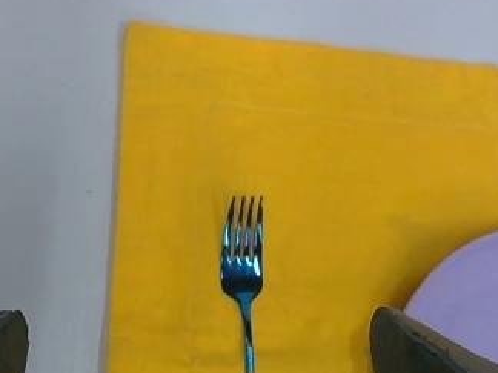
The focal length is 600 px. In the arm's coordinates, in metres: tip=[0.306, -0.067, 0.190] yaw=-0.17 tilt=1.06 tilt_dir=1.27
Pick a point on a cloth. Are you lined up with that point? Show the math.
Cloth: at (385, 160)
Spot straight below the gripper: (127, 342)
Error right in the picture ≈ 0.149 m
Error up in the picture ≈ 0.107 m
Picture right, in the arm's axes = (cos(yaw), sin(yaw)) = (cos(-0.17), sin(-0.17)) = (0.986, -0.169)
Picture up, in the arm's axes = (-sin(yaw), cos(yaw)) = (0.169, 0.986)
Move = error right · picture right + error up · picture up = 0.149 · (0.986, -0.169) + 0.107 · (0.169, 0.986) = (0.165, 0.080) m
Target = tip + move = (0.306, -0.067) + (0.165, 0.080) = (0.471, 0.013) m
Length of the move = √(0.165² + 0.080²) = 0.183 m
Lined up (within 0.02 m)? 0.183 ≥ 0.02, so no
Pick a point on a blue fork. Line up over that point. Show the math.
Blue fork: at (240, 272)
Spot straight below the gripper: (127, 342)
Error right in the picture ≈ 0.060 m
Error up in the picture ≈ 0.038 m
Picture right, in the arm's axes = (cos(yaw), sin(yaw)) = (cos(-0.17), sin(-0.17)) = (0.986, -0.169)
Picture up, in the arm's axes = (-sin(yaw), cos(yaw)) = (0.169, 0.986)
Move = error right · picture right + error up · picture up = 0.060 · (0.986, -0.169) + 0.038 · (0.169, 0.986) = (0.066, 0.027) m
Target = tip + move = (0.306, -0.067) + (0.066, 0.027) = (0.372, -0.040) m
Length of the move = √(0.066² + 0.027²) = 0.071 m
Lined up before the move (within 0.02 m)? 0.071 ≥ 0.02, so no
